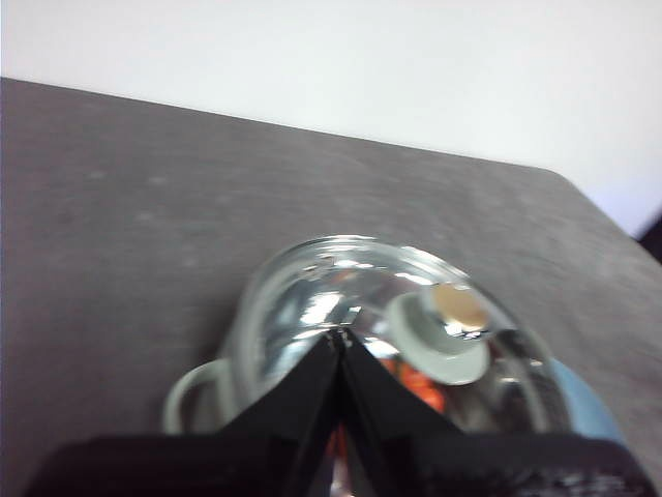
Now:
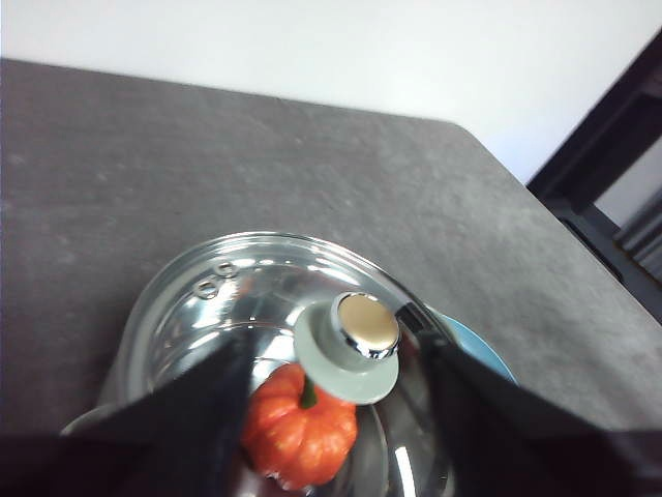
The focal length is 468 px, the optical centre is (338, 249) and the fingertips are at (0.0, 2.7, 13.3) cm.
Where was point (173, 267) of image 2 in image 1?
[284, 256]
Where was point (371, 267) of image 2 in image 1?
[460, 276]
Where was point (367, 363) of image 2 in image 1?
[456, 346]
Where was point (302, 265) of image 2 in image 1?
[393, 272]
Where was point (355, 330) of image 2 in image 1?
[445, 310]
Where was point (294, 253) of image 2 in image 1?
[386, 259]
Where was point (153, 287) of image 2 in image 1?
[268, 269]
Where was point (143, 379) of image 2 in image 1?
[256, 343]
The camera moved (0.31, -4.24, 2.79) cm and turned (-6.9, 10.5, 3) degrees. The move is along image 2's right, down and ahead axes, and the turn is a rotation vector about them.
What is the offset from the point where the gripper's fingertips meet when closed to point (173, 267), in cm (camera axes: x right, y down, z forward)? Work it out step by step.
Match in image 1: (284, 256)
Lens distortion: small
Corrected for the turn = (284, 256) rotated by (6.9, -10.5, -3) degrees = (193, 204)
Parallax in y = 204 − 267 = -63 px
Pixels from centre = 204 − 249 = -45 px
Depth = (focal length × move down − pixels from centre × move ahead) / parallax = (468 × (-4.24) − (-45) × 2.79) / (-63) = (-1984.32 − (-125.55)) / (-63) = -1858.77 / (-63) = 29.5 cm
Right of the camera = (x − centre x) × depth / focal length = (173 − 338) × 29.5 / 468 = -10.4 cm
Down from the camera = (y − centre y) × depth / focal length = (267 − 249) × 29.5 / 468 = 1.1 cm
Offset = (right, down, depth) − fingertips = (-10.4, 1.1, 29.5) − (0.0, 2.7, 13.3) = (-10.4, -1.6, 16.2) cm
If I closed now, would that point be between the fingertips? no
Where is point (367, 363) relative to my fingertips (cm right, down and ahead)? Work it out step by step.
Match in image 1: (456, 346)
Lens distortion: small
Corrected for the turn = (456, 346) rotated by (6.9, -10.5, -3) degrees = (370, 283)
Parallax in y = 283 − 363 = -80 px
Pixels from centre = 283 − 249 = 34 px
Depth = (focal length × move down − pixels from centre × move ahead) / parallax = (468 × (-4.24) − 34 × 2.79) / (-80) = (-1984.32 − 94.86) / (-80) = -2079.18 / (-80) = 26.0 cm
Right of the camera = (x − centre x) × depth / focal length = (367 − 338) × 26.0 / 468 = 1.6 cm
Down from the camera = (y − centre y) × depth / focal length = (363 − 249) × 26.0 / 468 = 6.3 cm
Offset = (right, down, depth) − fingertips = (1.6, 6.3, 26.0) − (0.0, 2.7, 13.3) = (1.6, 3.6, 12.7) cm
If I closed now, would that point be between the fingertips? no
